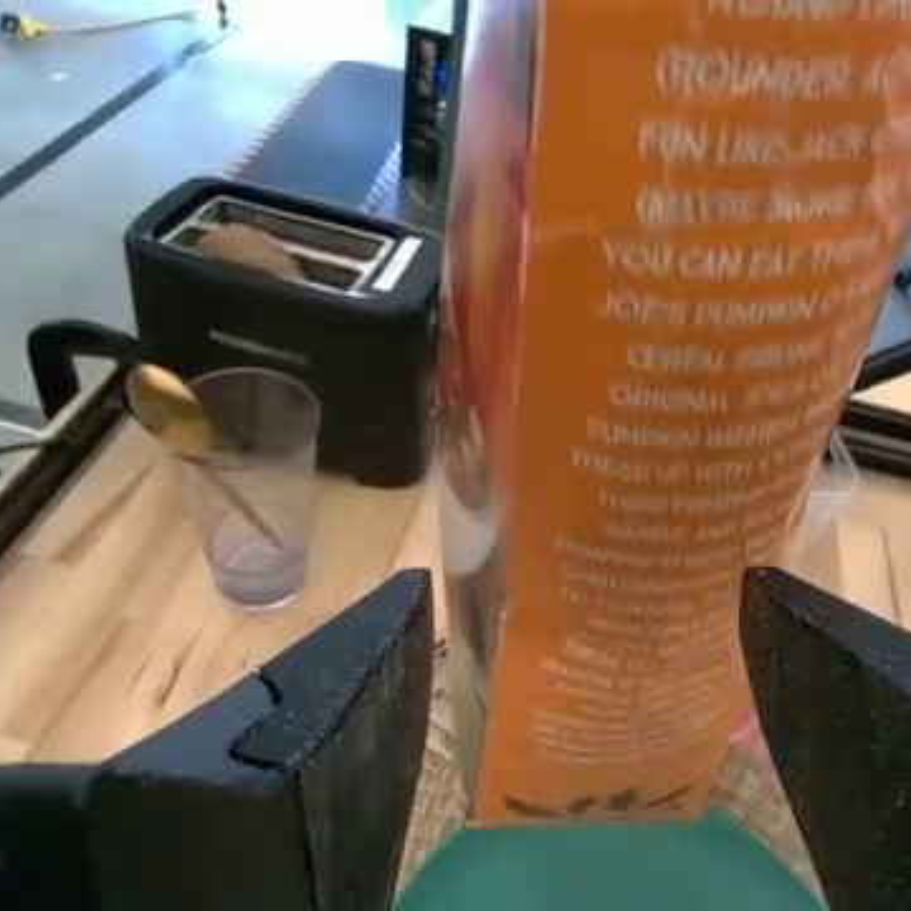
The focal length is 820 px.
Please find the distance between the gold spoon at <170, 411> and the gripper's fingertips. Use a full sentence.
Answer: Measured from the fingertips, the gold spoon at <170, 411> is 34 cm away.
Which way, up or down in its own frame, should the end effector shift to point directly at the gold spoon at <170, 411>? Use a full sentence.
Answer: In the gripper's frame, pointing straight at the gold spoon at <170, 411> requires the gripper to move down.
